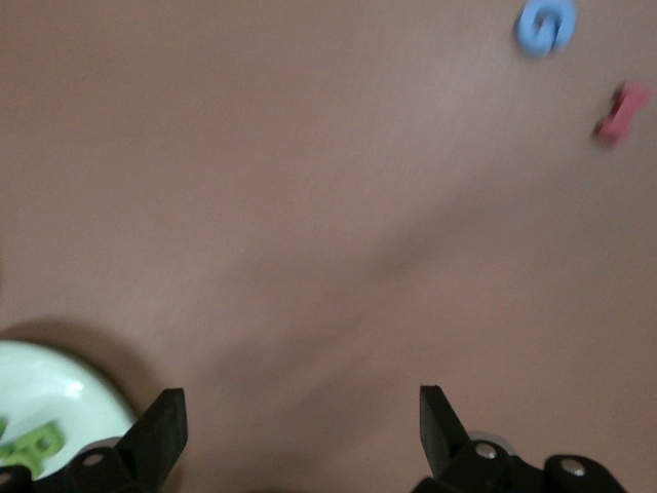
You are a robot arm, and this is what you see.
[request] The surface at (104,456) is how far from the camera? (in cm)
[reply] 10.3
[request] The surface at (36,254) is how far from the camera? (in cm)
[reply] 29.1
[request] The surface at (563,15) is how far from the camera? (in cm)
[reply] 23.8
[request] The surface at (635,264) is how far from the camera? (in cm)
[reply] 25.5
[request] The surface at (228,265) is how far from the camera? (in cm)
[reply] 27.9
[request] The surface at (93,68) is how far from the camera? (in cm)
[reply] 27.0
